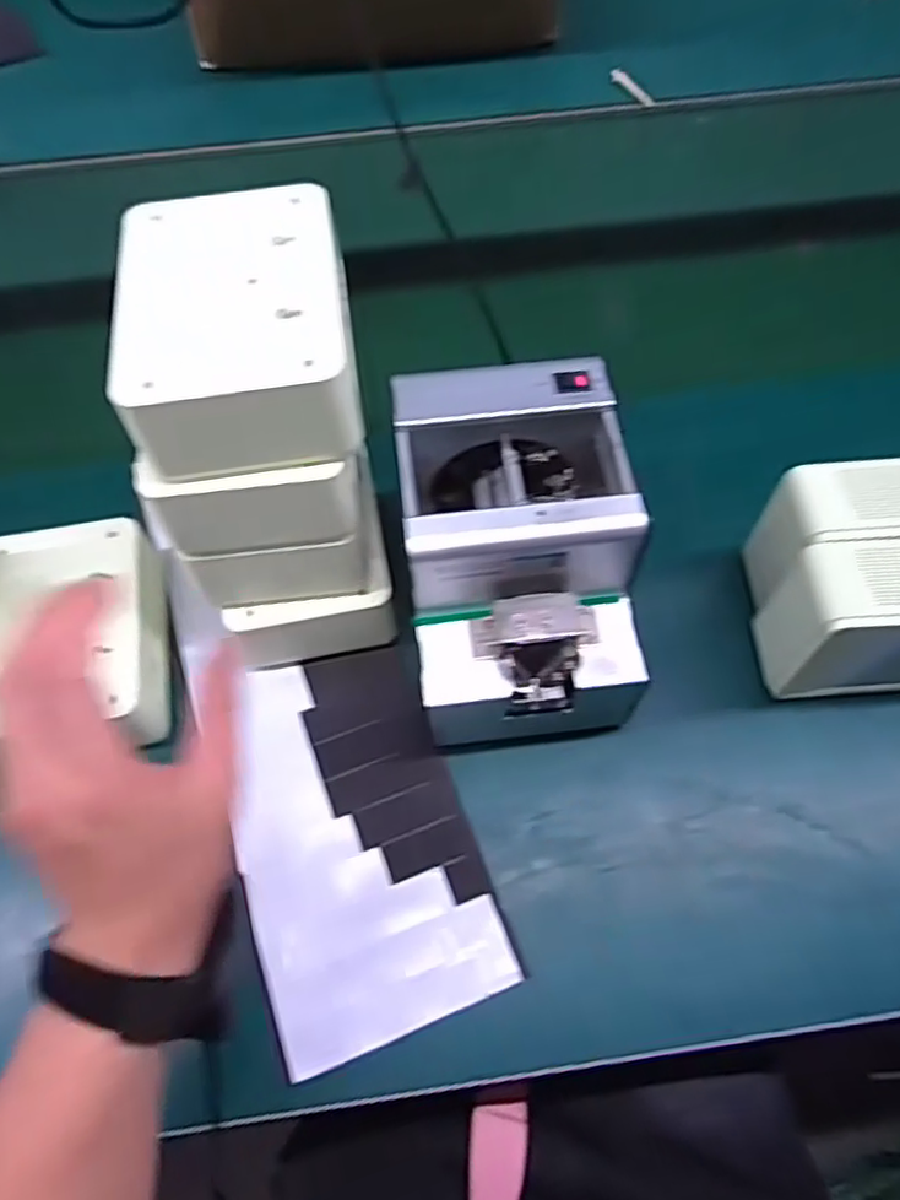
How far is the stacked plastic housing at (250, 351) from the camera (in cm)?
38.0
